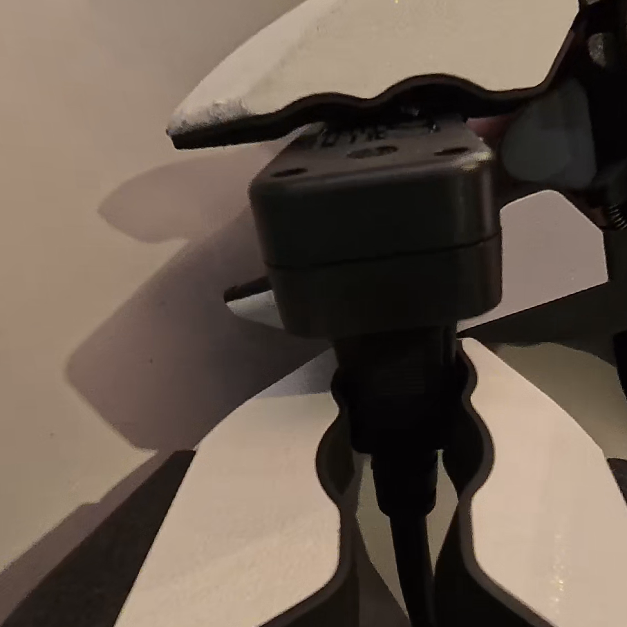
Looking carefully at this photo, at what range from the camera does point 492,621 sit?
61 millimetres

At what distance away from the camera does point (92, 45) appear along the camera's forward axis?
0.583ft

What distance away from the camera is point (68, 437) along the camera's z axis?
0.130 m

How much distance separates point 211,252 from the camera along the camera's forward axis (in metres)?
0.166

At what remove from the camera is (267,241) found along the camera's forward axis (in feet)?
0.306

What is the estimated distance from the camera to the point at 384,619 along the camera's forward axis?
14.0 cm

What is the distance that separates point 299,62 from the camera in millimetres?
125

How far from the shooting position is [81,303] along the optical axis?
0.474ft

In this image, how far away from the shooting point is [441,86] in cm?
12.6
